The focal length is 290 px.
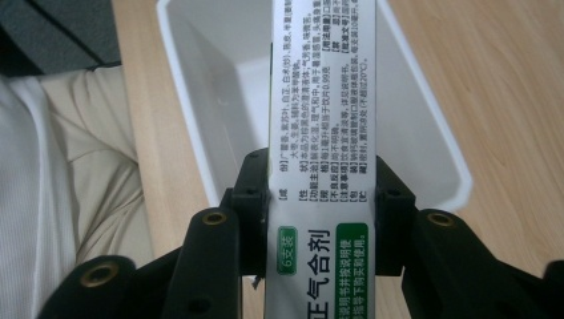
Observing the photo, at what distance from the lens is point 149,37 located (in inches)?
14.55

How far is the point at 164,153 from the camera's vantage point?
1.104 feet

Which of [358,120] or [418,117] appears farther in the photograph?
[418,117]

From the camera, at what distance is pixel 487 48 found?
1.223ft

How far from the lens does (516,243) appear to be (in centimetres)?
31.9

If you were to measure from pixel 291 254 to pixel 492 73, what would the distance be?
0.413 m

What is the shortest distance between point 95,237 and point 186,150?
0.156 m

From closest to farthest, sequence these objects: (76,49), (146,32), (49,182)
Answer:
(49,182), (146,32), (76,49)

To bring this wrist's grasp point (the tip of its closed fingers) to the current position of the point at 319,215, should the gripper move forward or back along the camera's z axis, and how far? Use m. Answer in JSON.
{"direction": "back", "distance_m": 0.033}

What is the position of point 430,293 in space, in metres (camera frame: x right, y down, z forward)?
(0.031, 0.028, 0.061)

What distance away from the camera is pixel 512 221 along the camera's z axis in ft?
1.063

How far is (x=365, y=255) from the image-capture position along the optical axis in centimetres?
7.8

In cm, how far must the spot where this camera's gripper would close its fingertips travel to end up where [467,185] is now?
15.0

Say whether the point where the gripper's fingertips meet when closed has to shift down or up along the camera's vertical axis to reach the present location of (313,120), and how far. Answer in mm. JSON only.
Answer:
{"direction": "up", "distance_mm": 18}

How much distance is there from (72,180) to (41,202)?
0.043m

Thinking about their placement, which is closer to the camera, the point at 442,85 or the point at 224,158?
the point at 224,158

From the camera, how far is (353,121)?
0.269 ft

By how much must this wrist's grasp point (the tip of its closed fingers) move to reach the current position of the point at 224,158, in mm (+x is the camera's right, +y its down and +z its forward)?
(-63, -7, 163)

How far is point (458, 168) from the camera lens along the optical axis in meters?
0.204

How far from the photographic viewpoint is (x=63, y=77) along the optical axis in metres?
0.417

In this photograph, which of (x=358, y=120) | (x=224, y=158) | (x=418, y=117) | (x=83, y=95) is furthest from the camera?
(x=83, y=95)

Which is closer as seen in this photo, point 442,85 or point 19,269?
point 19,269

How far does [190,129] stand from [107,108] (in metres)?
0.257

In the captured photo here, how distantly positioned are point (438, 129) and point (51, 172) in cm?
41.0

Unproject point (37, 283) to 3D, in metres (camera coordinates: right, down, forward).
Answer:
(-0.256, 0.131, 0.302)

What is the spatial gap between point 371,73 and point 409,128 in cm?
19.0

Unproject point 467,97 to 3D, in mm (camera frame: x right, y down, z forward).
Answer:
(231, -76, 357)
